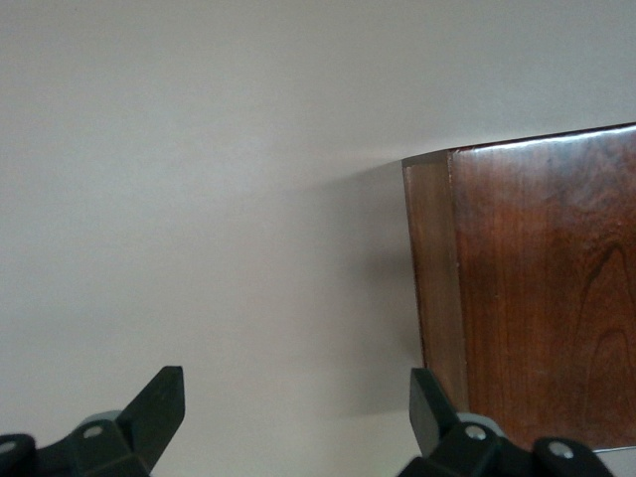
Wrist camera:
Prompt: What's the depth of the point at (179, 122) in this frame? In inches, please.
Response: 22.2 inches.

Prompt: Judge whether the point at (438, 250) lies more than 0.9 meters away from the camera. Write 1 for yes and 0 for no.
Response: 0

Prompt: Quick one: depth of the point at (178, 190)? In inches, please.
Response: 22.9 inches.

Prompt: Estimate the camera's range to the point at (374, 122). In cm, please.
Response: 56.4 centimeters.

